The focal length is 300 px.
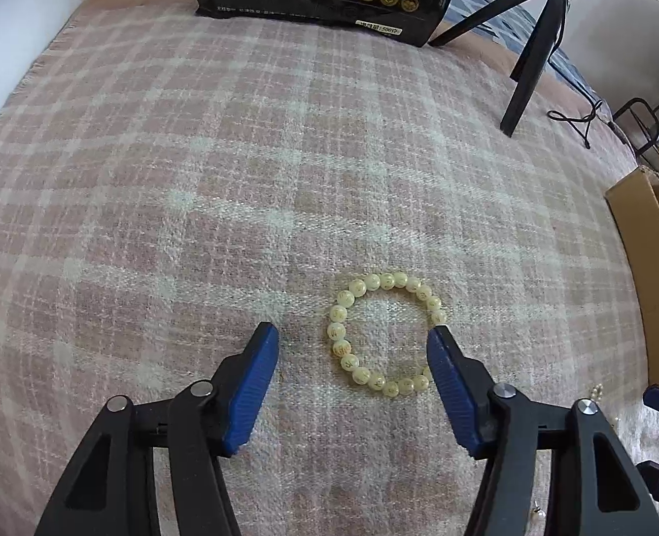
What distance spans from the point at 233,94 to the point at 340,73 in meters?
0.081

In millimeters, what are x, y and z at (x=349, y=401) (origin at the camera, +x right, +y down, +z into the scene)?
(8, 57, 120)

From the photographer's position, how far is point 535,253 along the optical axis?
0.565 ft

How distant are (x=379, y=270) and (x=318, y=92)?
0.407 feet

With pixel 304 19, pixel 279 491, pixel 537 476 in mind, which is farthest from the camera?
pixel 304 19

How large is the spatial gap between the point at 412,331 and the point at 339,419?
0.053 m

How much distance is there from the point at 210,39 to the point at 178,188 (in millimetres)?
148

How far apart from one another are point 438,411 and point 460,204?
0.392ft

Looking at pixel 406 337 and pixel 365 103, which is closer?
pixel 406 337

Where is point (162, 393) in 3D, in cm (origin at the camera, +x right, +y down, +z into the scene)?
(-6.8, 5.1, 10.3)

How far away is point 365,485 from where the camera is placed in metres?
0.108

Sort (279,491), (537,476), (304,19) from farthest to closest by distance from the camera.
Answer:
1. (304,19)
2. (537,476)
3. (279,491)

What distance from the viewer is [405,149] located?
0.569 ft

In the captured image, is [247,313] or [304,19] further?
[304,19]

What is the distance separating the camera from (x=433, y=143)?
182 mm

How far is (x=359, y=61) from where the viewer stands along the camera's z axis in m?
0.199

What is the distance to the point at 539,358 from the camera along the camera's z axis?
14.6cm

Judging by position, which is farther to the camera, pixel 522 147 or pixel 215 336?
pixel 522 147

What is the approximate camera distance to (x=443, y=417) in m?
0.126

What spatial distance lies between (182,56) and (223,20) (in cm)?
6.7

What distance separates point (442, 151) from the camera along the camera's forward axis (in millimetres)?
182

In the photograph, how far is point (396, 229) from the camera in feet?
0.500

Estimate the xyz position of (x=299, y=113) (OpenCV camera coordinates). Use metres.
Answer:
(-0.019, -0.093, 0.165)
